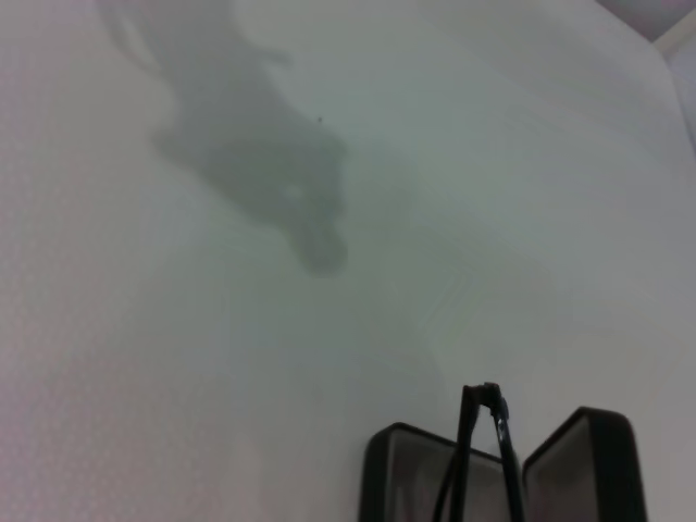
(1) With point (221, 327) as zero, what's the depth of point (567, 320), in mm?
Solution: 122 mm
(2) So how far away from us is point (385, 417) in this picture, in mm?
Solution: 267 mm
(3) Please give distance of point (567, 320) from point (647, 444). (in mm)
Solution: 78 mm
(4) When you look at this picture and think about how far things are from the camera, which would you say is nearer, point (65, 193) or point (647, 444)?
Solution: point (65, 193)
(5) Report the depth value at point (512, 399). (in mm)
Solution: 313 mm
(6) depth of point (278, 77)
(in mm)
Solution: 322 mm
